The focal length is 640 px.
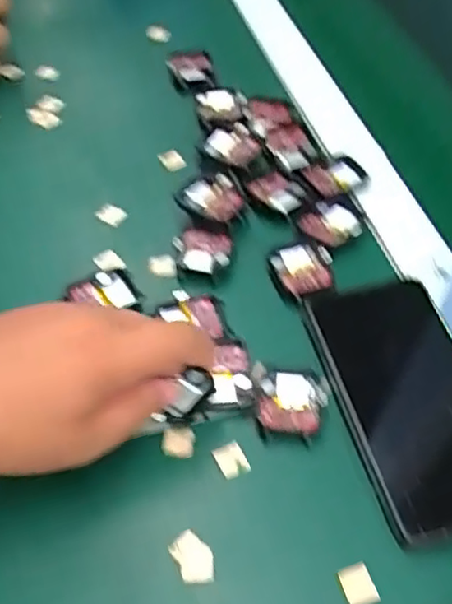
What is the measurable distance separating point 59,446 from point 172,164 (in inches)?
11.18

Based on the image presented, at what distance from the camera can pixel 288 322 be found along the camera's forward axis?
41.2 cm

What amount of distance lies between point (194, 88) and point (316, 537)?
0.39 metres

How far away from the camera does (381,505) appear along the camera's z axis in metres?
0.33

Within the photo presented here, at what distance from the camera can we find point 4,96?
0.57m

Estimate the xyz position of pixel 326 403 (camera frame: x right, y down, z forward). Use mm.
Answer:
(57, 59, 362)

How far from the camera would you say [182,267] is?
1.420 ft

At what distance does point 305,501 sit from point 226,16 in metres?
0.55

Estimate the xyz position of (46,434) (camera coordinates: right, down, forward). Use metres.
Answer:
(-0.082, 0.061, 0.283)

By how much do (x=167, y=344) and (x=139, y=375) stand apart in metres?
0.02

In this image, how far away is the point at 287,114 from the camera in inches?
20.90

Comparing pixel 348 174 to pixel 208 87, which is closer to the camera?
pixel 348 174

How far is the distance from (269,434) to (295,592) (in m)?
0.09

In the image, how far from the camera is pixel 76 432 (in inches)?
11.37

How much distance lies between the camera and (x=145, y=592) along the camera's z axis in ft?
0.96

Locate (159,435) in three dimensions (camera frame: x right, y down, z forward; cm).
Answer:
(-3.8, 7.6, 35.3)

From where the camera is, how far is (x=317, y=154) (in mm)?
510

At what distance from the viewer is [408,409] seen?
1.510 ft

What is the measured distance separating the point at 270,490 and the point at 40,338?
0.14 m

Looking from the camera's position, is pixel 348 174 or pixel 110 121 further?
pixel 110 121
